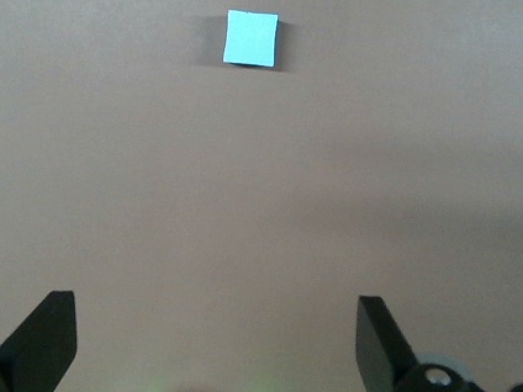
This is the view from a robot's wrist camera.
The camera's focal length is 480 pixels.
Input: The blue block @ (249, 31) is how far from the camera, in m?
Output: 0.549 m.
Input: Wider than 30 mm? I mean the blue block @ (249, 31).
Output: Yep.
